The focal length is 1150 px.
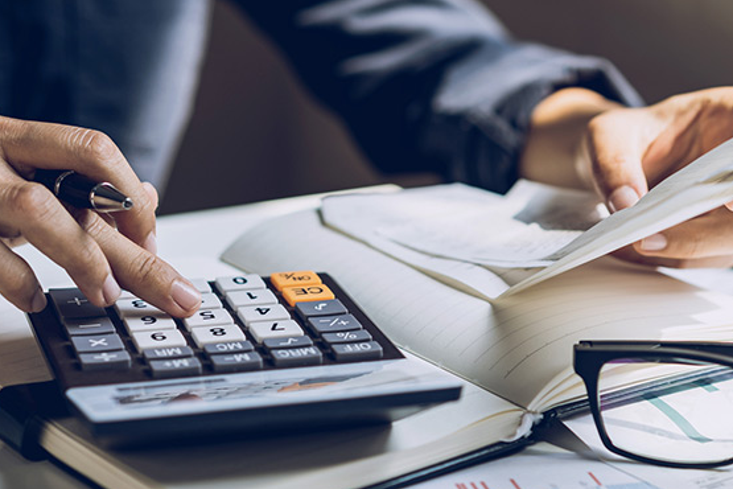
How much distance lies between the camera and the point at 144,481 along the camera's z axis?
427mm

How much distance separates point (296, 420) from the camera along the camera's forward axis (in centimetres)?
43

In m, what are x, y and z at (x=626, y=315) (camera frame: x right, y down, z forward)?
(0.12, 0.03, 0.54)

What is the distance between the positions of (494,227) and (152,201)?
20cm

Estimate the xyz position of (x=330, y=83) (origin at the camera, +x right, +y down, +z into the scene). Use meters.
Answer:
(-0.04, -0.16, 1.17)

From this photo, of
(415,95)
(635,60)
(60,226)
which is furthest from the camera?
(635,60)

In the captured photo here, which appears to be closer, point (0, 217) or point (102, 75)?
point (0, 217)

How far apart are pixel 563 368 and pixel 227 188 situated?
1.74 m

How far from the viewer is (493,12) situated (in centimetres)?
162

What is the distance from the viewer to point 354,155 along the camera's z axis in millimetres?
1934

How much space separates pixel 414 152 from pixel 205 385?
0.62 meters

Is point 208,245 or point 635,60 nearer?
point 208,245

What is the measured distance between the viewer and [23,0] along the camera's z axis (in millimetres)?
1061

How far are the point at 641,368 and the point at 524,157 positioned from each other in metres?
0.40

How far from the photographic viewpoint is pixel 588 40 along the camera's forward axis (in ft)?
4.65

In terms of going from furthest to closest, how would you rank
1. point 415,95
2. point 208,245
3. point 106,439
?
point 415,95 > point 208,245 > point 106,439

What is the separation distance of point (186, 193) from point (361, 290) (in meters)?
1.61

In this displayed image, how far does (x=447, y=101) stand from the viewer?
38.9 inches

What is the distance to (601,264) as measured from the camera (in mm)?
614

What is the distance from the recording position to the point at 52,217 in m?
0.52

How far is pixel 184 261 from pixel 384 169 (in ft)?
1.42

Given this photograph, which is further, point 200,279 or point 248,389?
point 200,279

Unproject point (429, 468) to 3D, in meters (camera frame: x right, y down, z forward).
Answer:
(0.03, 0.09, 0.47)
